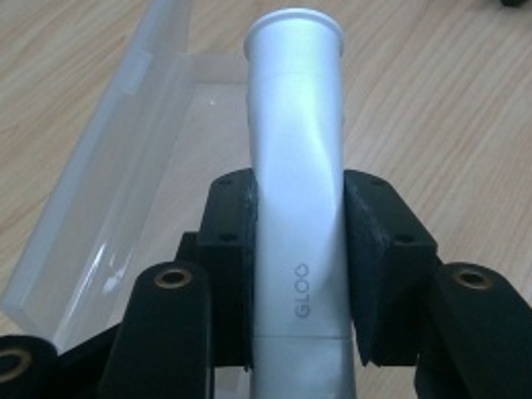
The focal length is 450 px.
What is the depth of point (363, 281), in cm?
8.4
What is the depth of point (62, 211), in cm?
12.3
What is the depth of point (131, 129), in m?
0.187
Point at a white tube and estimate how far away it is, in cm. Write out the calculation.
Position in the image: (297, 183)
Edge pixels: (259, 207), (343, 205)
Apparent size = sqrt((343 - 259)^2 + (207 - 205)^2) = 84 px
Real size: about 1.8 cm
Distance from the camera = focal length * real size / apparent size = 450 * 1.8 / 84 = 9.6 cm
